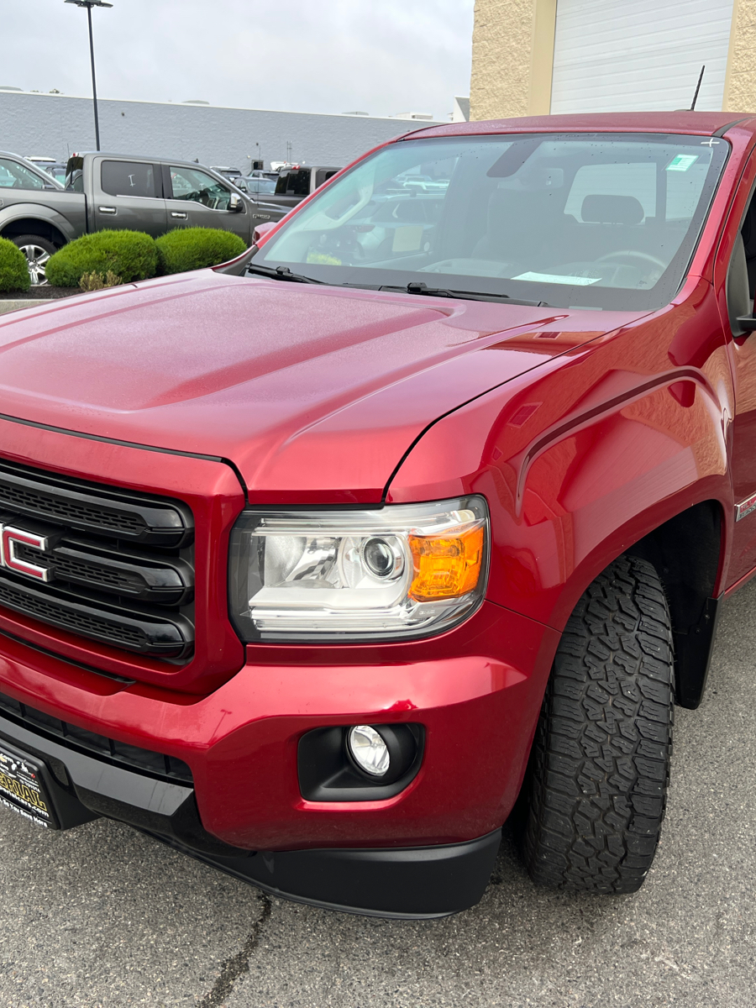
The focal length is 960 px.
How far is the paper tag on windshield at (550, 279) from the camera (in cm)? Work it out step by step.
Edge pixels: (518, 275), (597, 282)
Actual size: about 20.8 cm
Size in pixels = sqrt((597 - 518)^2 + (282 - 275)^2) = 79 px
Distance = focal length * actual size / size in pixels = 960 * 20.8 / 79 = 252.8 cm
